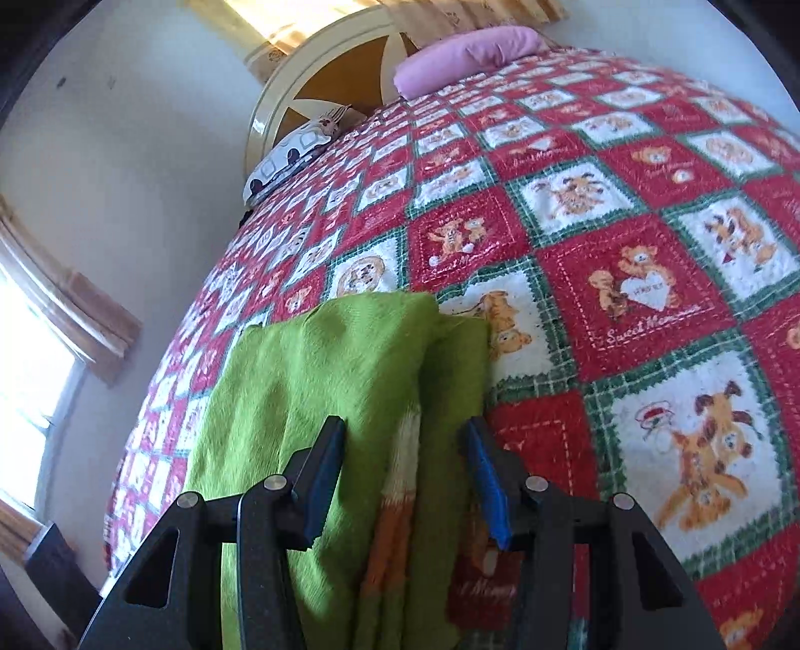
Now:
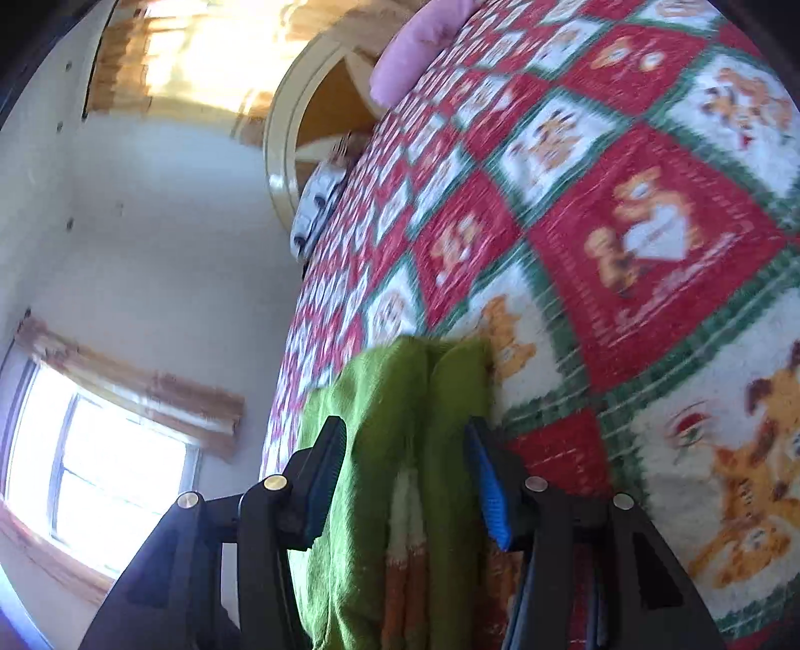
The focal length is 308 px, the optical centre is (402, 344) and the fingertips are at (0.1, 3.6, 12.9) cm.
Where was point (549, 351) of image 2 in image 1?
[543, 343]
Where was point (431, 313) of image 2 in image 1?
[418, 286]
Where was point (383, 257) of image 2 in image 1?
[366, 225]
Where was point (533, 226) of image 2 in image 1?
[544, 248]
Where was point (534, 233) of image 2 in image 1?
[544, 254]
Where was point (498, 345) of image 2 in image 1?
[497, 328]
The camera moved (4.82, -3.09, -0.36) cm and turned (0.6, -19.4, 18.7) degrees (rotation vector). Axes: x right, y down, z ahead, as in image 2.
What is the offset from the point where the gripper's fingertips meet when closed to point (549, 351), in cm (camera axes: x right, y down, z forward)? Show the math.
In image 1: (543, 343)
Lens distortion: small
Corrected for the turn = (543, 343) rotated by (-0.6, 19.4, -18.7) degrees = (687, 270)
Parallax in x = 687 − 549 = 138 px
Pixels from centre = 687 − 402 = 285 px
Depth = (focal length × move right − pixels from centre × move ahead) ÷ parallax = (308 × 4.82 − 285 × (-0.36)) ÷ 138 = (1484.56 − (-102.6)) ÷ 138 = 1587.16 ÷ 138 = 11.5 cm
Right of the camera ≈ 6.0 cm
Down from the camera ≈ 0.3 cm
From the fingertips = (right, down, depth) − fingertips = (6.0, 0.3, 11.5) − (0.1, 3.6, 12.9) = (5.9, -3.3, -1.4) cm
Between the fingers? no
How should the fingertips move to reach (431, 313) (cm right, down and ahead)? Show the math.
In image 1: (418, 286)
Lens distortion: small
Corrected for the turn = (418, 286) rotated by (-0.6, 19.4, -18.7) degrees = (505, 266)
Parallax in x = 505 − 431 = 74 px
Pixels from centre = 505 − 402 = 103 px
Depth = (focal length × move right − pixels from centre × move ahead) ÷ parallax = (308 × 4.82 − 103 × (-0.36)) ÷ 74 = (1484.56 − (-37.08)) ÷ 74 = 1521.64 ÷ 74 = 20.6 cm
Right of the camera = (x − centre x) × depth ÷ focal length = (431 − 402) × 20.6 ÷ 308 = 1.9 cm
Down from the camera = (y − centre y) × depth ÷ focal length = (313 − 344) × 20.6 ÷ 308 = -2.1 cm
From the fingertips = (right, down, depth) − fingertips = (1.9, -2.1, 20.6) − (0.1, 3.6, 12.9) = (1.8, -5.7, 7.7) cm
Between the fingers? no
